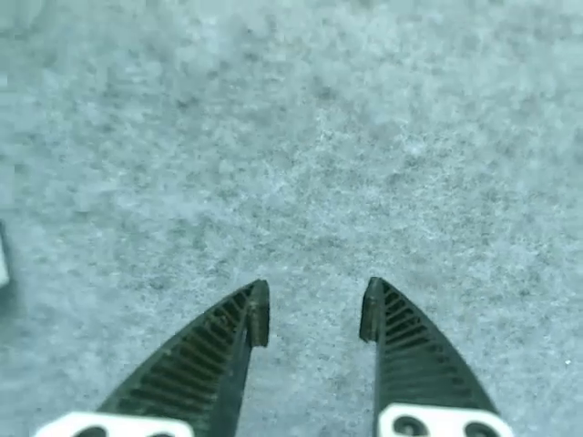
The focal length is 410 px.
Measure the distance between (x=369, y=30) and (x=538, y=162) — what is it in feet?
0.26

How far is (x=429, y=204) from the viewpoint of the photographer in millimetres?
153

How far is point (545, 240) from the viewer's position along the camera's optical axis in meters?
0.15

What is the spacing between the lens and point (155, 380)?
0.09 metres

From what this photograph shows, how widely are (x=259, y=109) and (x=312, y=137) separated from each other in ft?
0.07

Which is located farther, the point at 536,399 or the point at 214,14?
the point at 536,399

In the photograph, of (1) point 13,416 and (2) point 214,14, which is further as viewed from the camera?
(1) point 13,416

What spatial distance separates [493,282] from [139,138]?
142 millimetres

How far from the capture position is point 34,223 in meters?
0.15

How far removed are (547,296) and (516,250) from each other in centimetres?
2.2

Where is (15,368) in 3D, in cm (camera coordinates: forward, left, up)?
(15.9, 11.1, -5.8)

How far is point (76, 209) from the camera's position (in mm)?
151

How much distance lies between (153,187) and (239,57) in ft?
0.18

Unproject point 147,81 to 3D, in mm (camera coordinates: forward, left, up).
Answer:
(144, 54, 48)

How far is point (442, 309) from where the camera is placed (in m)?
0.16

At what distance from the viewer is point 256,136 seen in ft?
0.48

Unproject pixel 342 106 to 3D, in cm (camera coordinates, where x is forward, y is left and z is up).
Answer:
(14.6, -1.4, 4.0)

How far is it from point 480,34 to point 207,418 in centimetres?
14.6

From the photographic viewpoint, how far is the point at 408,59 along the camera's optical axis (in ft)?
0.47

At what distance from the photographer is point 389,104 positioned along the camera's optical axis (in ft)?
0.48
